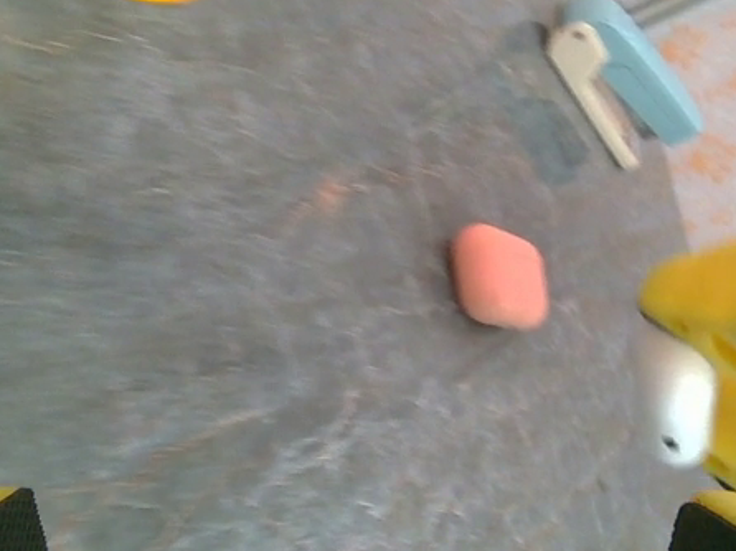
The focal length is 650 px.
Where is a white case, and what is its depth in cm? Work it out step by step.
Location: (682, 395)
Edges: (641, 396), (717, 392)
Size in the image = √((717 − 641)² + (396 − 392)²) = 76 px
Actual size ≈ 2.1 cm
Depth = focal length × actual size / size in the image = 650 × 2.1 / 76 = 18.0 cm
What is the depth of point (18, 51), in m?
0.16
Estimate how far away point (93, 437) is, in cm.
14.9
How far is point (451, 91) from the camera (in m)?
0.33
